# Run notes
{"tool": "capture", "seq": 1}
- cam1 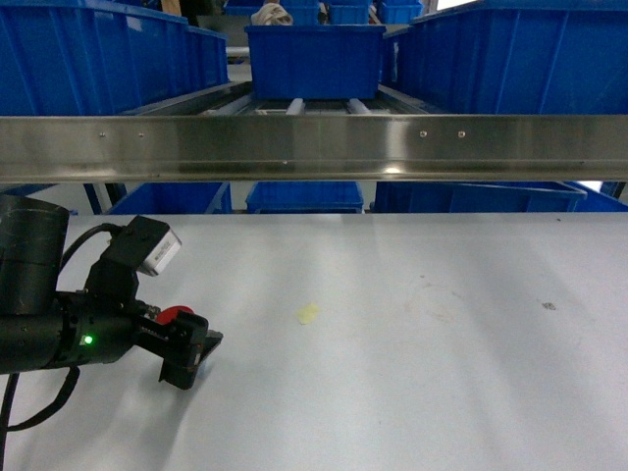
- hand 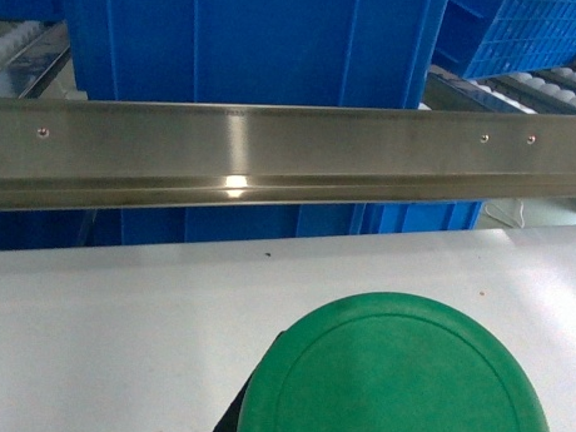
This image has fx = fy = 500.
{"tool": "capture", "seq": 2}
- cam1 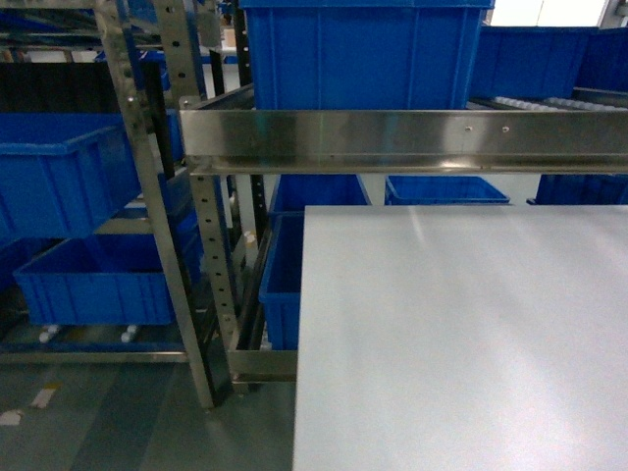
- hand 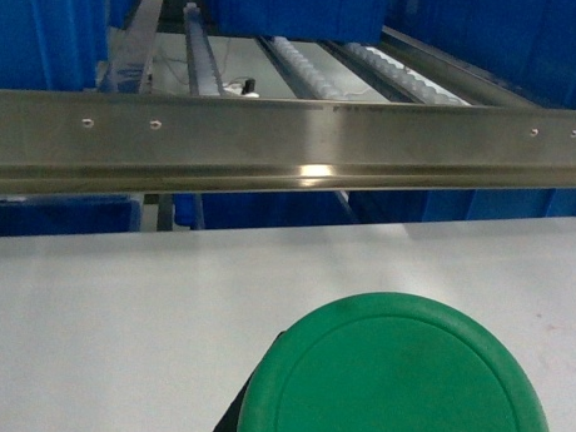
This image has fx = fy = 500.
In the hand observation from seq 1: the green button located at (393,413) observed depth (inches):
2.5
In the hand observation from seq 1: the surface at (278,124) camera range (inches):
17.4
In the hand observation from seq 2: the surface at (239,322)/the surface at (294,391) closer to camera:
surface at (294,391)
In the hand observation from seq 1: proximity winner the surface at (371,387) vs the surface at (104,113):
surface at (371,387)
